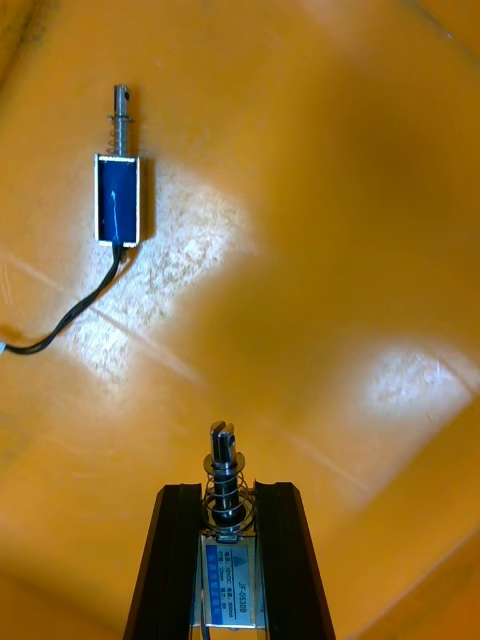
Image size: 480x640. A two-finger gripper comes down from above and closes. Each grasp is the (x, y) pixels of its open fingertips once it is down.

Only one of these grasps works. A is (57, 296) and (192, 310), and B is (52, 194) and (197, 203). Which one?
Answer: B

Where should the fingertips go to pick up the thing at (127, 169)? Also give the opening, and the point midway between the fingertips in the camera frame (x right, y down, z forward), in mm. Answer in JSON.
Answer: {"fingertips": [[72, 177], [176, 182]], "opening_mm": 38, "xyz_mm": [-38, -47, 141]}

